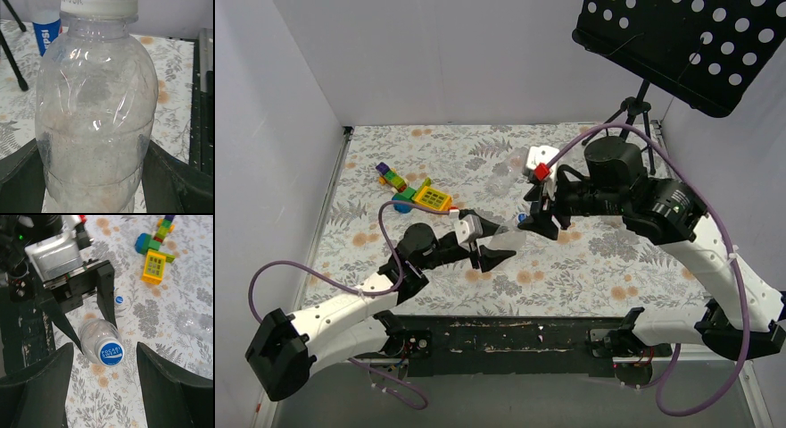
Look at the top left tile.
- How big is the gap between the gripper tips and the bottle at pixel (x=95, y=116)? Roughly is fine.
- 6 cm
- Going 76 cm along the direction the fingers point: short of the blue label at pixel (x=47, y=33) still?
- no
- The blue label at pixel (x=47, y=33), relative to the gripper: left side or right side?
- left
